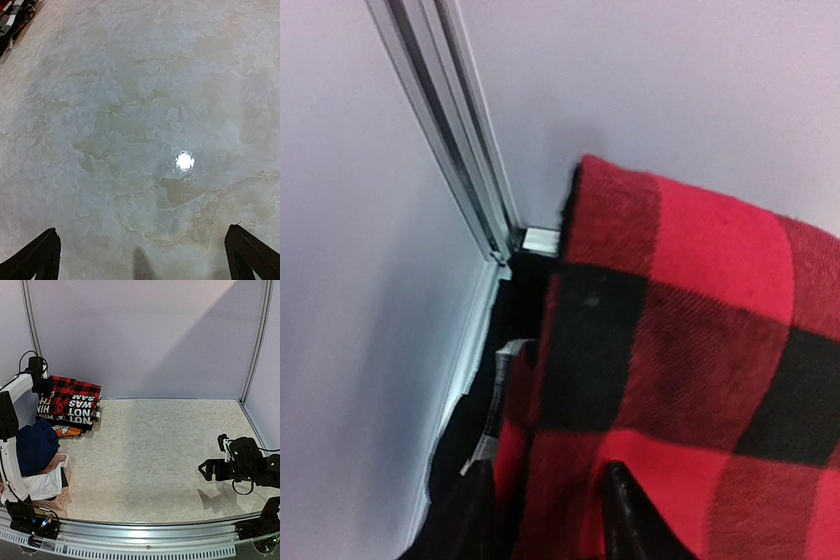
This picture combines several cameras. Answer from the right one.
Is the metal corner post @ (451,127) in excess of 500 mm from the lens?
No.
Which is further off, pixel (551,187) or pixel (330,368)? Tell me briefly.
Looks like pixel (551,187).
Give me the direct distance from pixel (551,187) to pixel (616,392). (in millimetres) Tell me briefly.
Roughly 232 mm in a straight line.
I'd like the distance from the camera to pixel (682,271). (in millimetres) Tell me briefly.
Maybe 90 mm.
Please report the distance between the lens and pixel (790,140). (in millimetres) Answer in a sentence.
Pixel (790,140) sits about 198 mm away.
